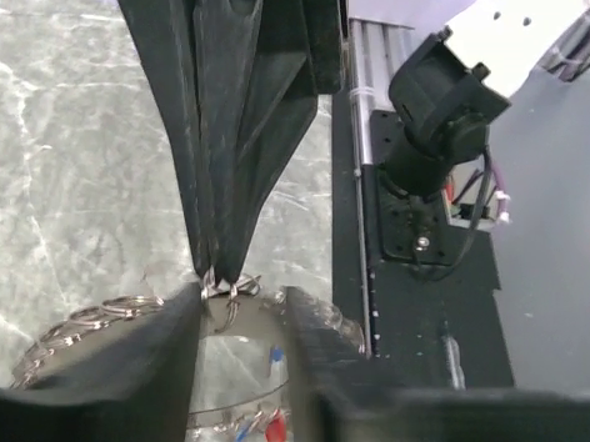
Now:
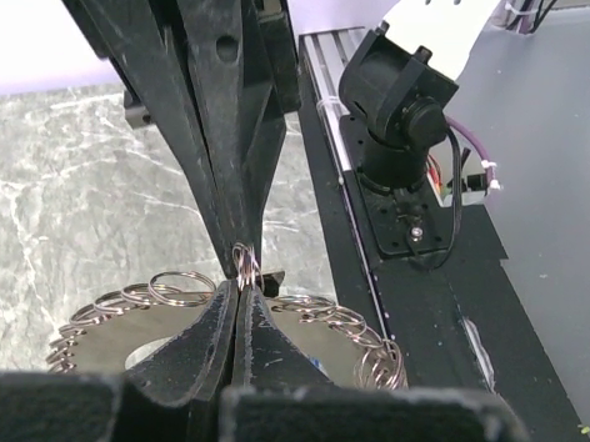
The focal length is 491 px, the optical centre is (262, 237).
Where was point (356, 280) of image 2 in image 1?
[352, 273]
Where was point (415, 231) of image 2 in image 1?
[422, 241]
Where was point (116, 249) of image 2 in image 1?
[121, 178]
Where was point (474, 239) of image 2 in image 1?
[473, 263]
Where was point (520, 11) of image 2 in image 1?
[565, 58]
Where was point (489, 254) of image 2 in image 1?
[484, 281]
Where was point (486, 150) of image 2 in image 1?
[504, 182]
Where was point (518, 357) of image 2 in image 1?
[489, 385]
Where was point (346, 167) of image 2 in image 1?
[367, 161]
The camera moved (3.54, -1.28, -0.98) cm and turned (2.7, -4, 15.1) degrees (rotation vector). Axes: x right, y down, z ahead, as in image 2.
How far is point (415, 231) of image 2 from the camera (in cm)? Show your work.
Match in image 1: (422, 241)
Lens distortion: small
Corrected for the turn = (422, 241) rotated by (-2.7, 4, -15.1) degrees = (459, 217)
Shift in x = 459 − 415 = 44 px
Pixels from centre = 459 − 262 = 197 px
Depth = (focal length × move right − pixels from centre × move ahead) / shift = (491 × 3.54 − 197 × (-0.98)) / 44 = (1738.14 − (-193.06)) / 44 = 1931.2 / 44 = 43.9 cm
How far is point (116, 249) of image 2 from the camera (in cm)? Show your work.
Match in image 1: (121, 178)
Lens distortion: small
Corrected for the turn = (121, 178) rotated by (-2.7, 4, -15.1) degrees = (150, 235)
Shift in x = 150 − 116 = 34 px
Pixels from centre = 150 − 262 = -112 px
Depth = (focal length × move right − pixels from centre × move ahead) / shift = (491 × 3.54 − (-112) × (-0.98)) / 34 = (1738.14 − 109.76) / 34 = 1628.38 / 34 = 47.9 cm
